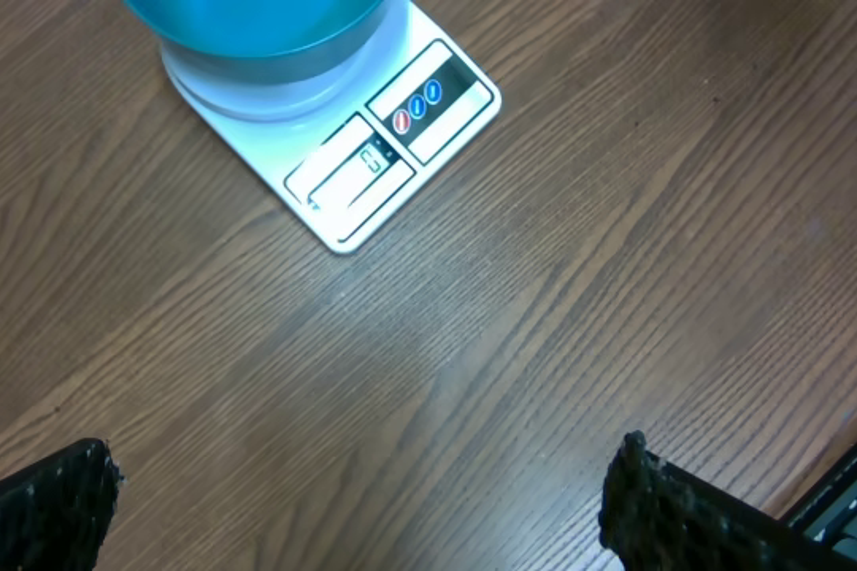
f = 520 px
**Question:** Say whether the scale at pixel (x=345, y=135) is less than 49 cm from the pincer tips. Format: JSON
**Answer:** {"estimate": true}

